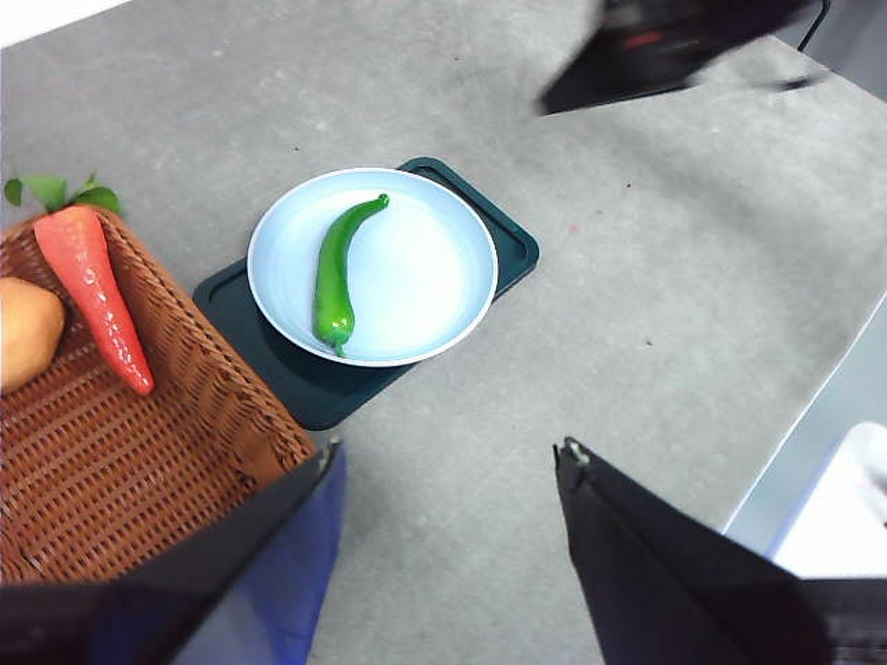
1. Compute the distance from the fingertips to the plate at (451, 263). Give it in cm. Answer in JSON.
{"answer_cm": 44.0}
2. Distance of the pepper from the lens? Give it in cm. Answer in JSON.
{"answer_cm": 50.7}
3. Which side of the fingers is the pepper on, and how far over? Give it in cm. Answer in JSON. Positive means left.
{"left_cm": 9.7}
